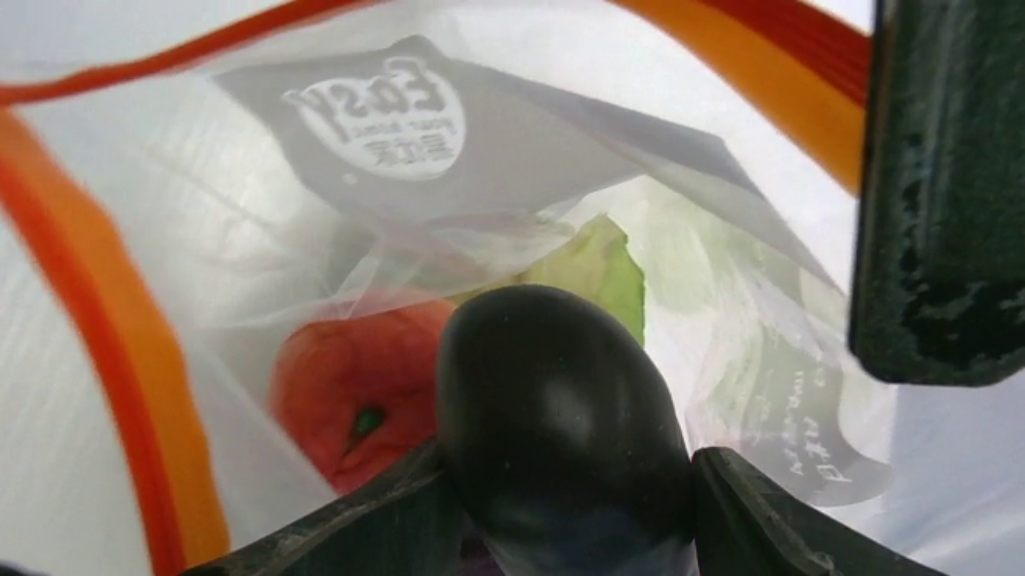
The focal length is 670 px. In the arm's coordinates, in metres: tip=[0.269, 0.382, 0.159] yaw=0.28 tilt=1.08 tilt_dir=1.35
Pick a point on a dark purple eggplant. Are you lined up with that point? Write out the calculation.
Dark purple eggplant: at (560, 436)
Where the gripper would land if lowered vertically: (324, 418)
Error right in the image: about -0.030 m (measured in the arm's xy plane; from this camera angle, the point appears right of the landing spot)
Error up in the image: about 0.008 m (measured in the arm's xy plane; from this camera angle, the point appears below the landing spot)
Image right, in the arm's axes = (cos(yaw), sin(yaw)) = (cos(0.28), sin(0.28)) = (0.961, 0.276)
Image up, in the arm's axes = (-sin(yaw), cos(yaw)) = (-0.276, 0.961)
Move = error right * image right + error up * image up = -0.030 * (0.961, 0.276) + 0.008 * (-0.276, 0.961) = (-0.031, -0.001) m
New position = tip + move = (0.269, 0.382) + (-0.031, -0.001) = (0.238, 0.381) m
Length of the move = sqrt((-0.031)^2 + (-0.001)^2) = 0.031 m
Lined up (within 0.02 m)? 0.031 >= 0.02, so no
